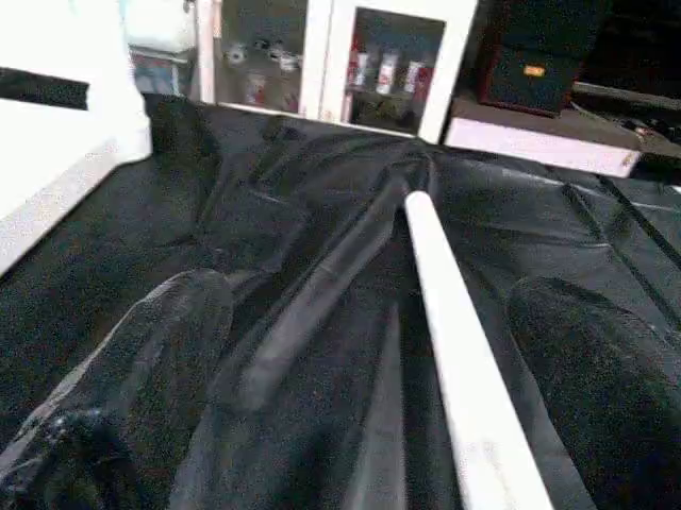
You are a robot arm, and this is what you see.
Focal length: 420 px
I want to know how far the spot at pixel x=552, y=310 is from the camera. 7.7 cm
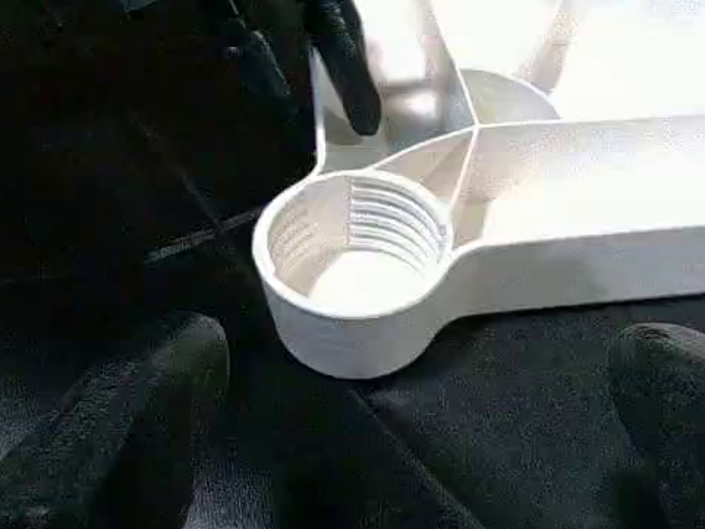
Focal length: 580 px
I want to know how far the spot at pixel x=164, y=493 is from the camera. 7.2 cm
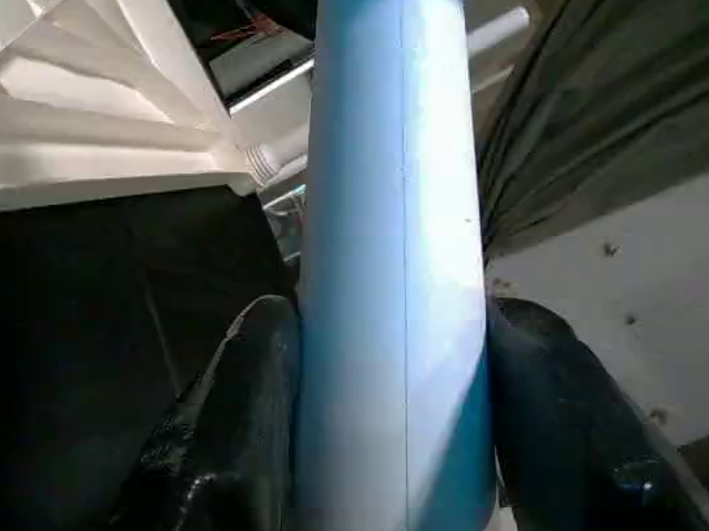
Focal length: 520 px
I want to know how far the spot at pixel x=346, y=472 is from the camera. 8.3 cm
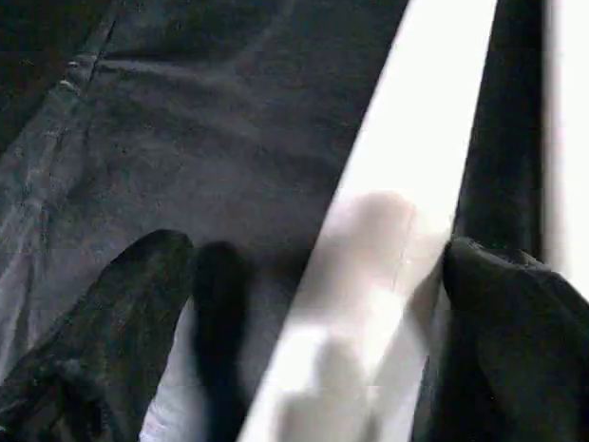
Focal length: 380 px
I want to know how far the spot at pixel x=137, y=273 is from the camera. 7.4 cm
